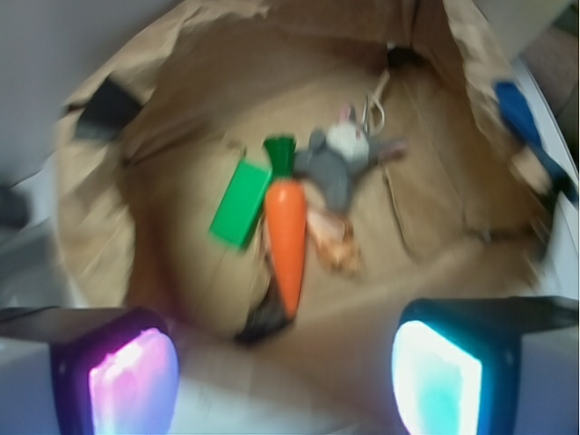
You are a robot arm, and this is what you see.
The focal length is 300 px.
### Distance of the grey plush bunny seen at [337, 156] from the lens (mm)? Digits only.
206

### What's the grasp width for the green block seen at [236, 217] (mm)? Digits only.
29

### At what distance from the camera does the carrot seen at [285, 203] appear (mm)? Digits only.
203

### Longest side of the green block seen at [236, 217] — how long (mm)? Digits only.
58

